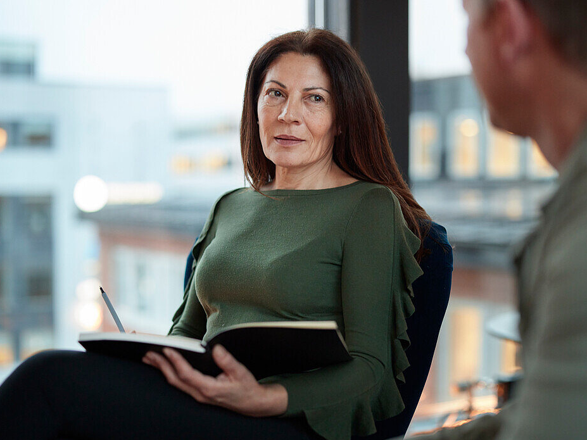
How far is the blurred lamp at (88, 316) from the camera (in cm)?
267.6
